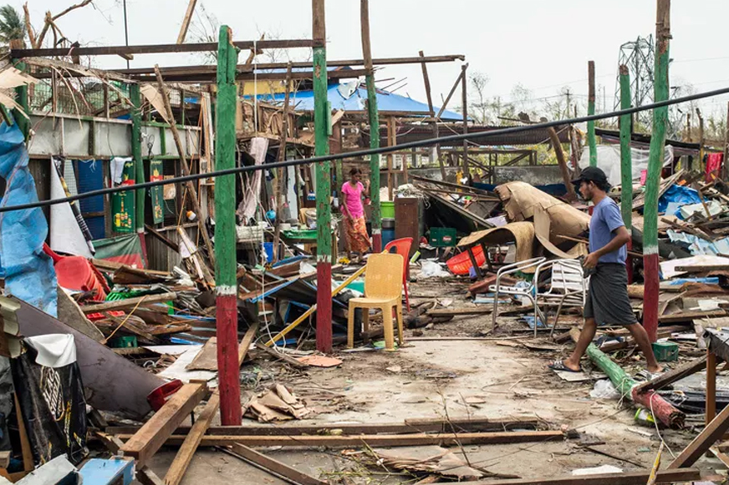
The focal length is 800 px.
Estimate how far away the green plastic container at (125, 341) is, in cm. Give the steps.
Endpoints: (110, 342), (137, 341)
Actual size ≈ 30.4 cm
Size in pixels = sqrt((137 - 110)^2 + (342 - 341)^2) = 27 px
Distance from the camera = focal length * actual size / size in pixels = 800 * 30.4 / 27 = 900.7 cm
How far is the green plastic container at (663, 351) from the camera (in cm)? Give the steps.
Endpoints: (652, 350), (678, 350)
Actual size ≈ 28.3 cm
Size in pixels = 678 - 652 = 26 px
Distance from the camera = focal length * actual size / size in pixels = 800 * 28.3 / 26 = 870.8 cm
